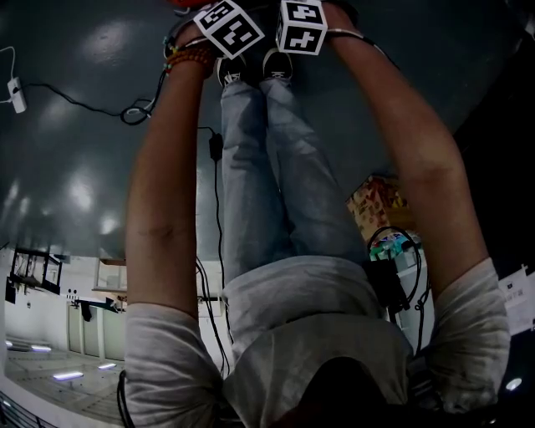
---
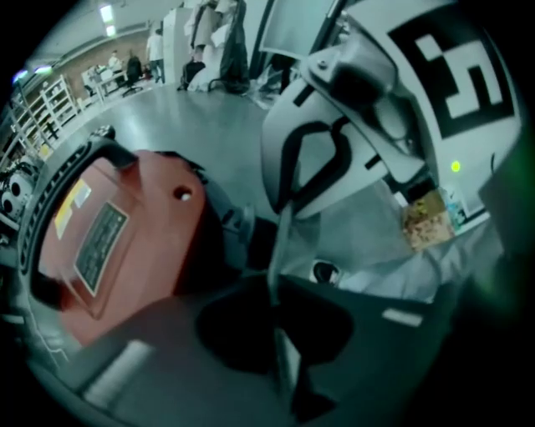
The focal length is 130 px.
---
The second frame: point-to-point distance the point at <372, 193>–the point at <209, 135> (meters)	1.16
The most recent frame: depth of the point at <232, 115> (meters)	0.75
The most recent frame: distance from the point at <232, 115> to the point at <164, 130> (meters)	0.47
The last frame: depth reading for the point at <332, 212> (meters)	0.59
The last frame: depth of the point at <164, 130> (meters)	0.59
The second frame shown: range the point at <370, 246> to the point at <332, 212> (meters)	0.31
